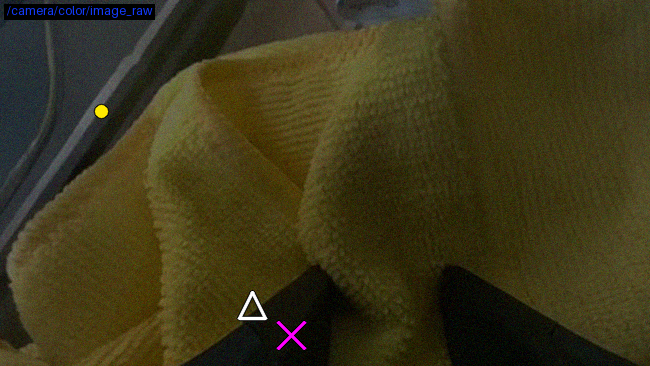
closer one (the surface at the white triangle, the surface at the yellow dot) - The surface at the white triangle
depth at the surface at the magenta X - 0.07 metres
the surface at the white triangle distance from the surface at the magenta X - 0.03 metres
